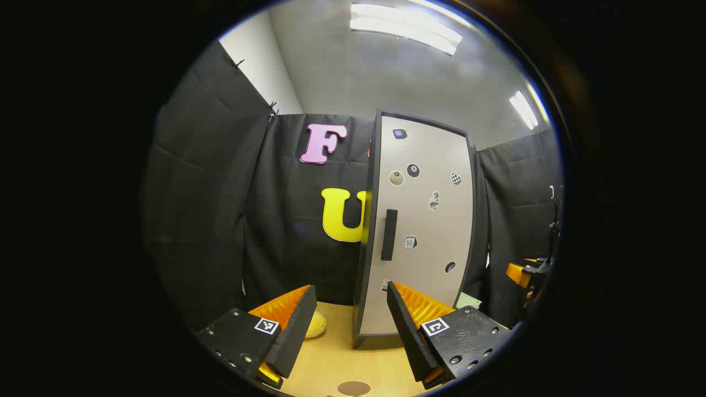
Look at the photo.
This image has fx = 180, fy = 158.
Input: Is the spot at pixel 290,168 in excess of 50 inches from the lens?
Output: No
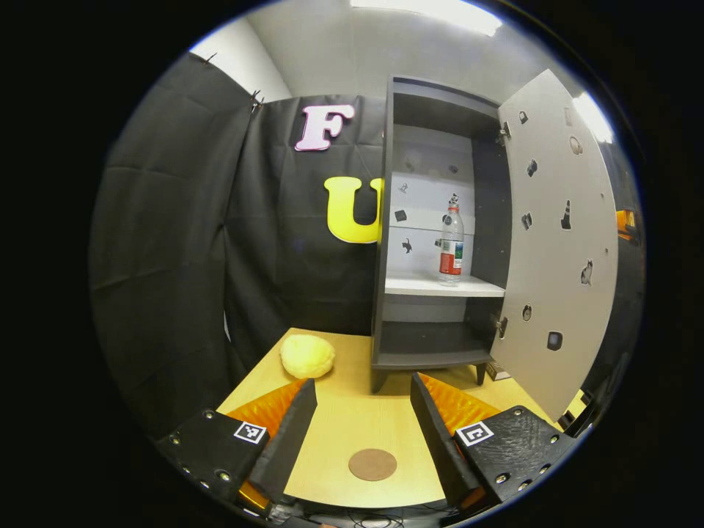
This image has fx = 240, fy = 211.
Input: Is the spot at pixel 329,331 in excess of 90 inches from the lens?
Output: No
